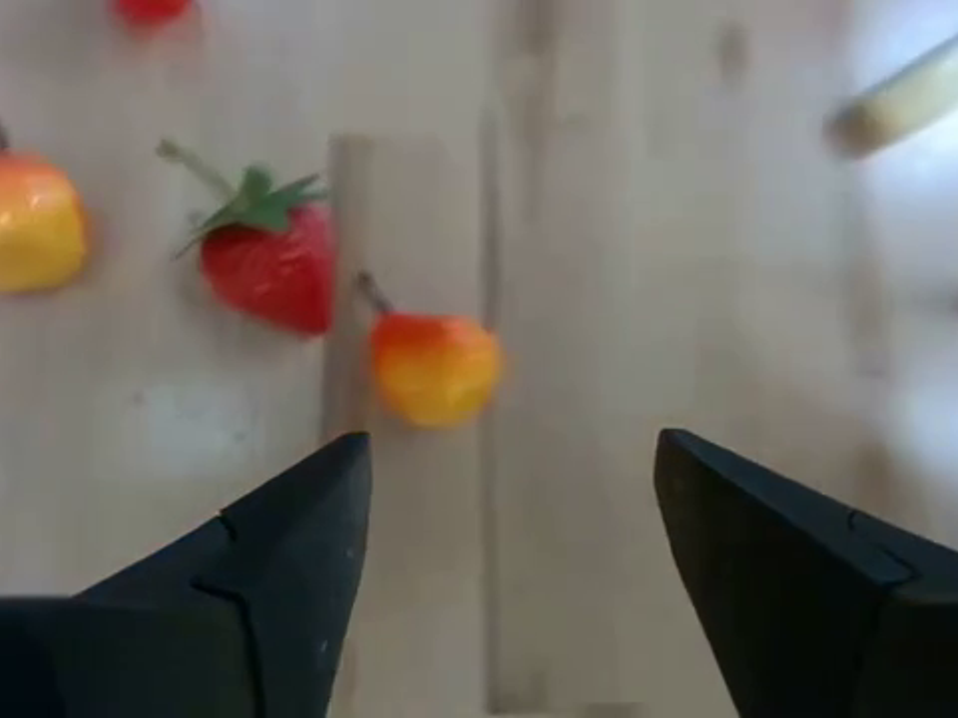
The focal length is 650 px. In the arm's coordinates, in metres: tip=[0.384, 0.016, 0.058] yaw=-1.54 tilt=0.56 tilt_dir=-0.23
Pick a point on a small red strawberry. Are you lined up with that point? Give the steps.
Small red strawberry: pixel (276, 254)
Spot straight below the gripper: (467, 468)
Gap right in the picture ≈ -0.049 m
Gap up in the picture ≈ 0.047 m
Picture right, in the arm's axes = (cos(yaw), sin(yaw)) = (cos(-1.54), sin(-1.54)) = (0.031, -1.000)
Picture up, in the arm's axes = (-sin(yaw), cos(yaw)) = (1.000, 0.031)
Move = gap right × picture right + gap up × picture up = -0.049 × (0.031, -1.000) + 0.047 × (1.000, 0.031) = (0.045, 0.050) m
Goal = tip + move = (0.384, 0.016) + (0.045, 0.050) = (0.429, 0.066) m
Length of the move = √(0.045² + 0.050²) = 0.067 m
Lined up (within 0.02 m)? 0.067 ≥ 0.02, so no
